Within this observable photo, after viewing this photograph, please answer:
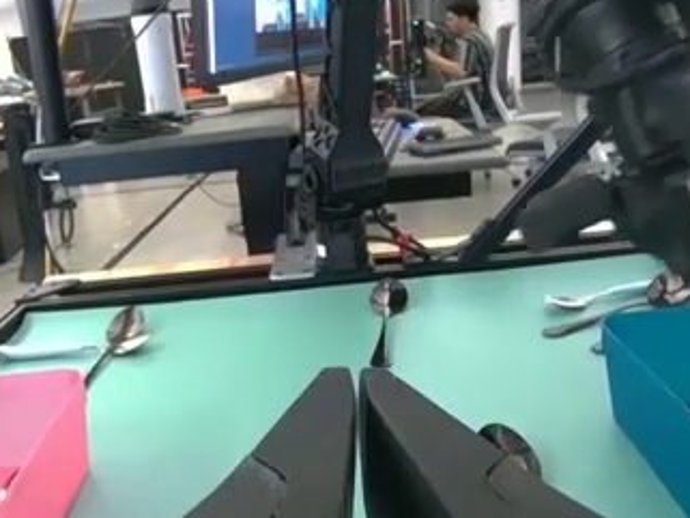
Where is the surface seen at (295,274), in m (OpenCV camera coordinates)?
(-0.057, 0.017, 0.789)

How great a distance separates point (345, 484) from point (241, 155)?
3.624 ft

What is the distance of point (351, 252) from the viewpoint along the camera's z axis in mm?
784

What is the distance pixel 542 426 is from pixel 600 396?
60 mm

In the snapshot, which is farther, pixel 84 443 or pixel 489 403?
pixel 489 403

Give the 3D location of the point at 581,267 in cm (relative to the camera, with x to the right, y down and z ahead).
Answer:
(25.0, 0.9, 76.0)

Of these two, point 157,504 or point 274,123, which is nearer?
point 157,504

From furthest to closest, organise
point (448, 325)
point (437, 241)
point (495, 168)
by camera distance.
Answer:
point (495, 168), point (437, 241), point (448, 325)

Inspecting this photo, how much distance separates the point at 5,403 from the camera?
461mm

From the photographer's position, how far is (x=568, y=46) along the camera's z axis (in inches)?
16.12

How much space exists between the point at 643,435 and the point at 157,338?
0.443m

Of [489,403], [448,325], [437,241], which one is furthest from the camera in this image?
[437,241]

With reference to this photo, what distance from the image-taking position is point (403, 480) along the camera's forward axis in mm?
76

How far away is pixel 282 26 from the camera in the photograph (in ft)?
3.902

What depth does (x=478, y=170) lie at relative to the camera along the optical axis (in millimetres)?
1161

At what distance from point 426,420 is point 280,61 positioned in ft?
3.823

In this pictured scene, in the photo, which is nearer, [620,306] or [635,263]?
[620,306]

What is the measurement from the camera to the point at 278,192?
1.167 meters

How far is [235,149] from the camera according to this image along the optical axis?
3.730 feet

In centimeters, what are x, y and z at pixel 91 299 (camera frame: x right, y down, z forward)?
(-29.6, 4.7, 78.9)

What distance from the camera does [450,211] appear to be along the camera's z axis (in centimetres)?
117.4

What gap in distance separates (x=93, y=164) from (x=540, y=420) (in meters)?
0.912

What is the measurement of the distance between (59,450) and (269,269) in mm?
464
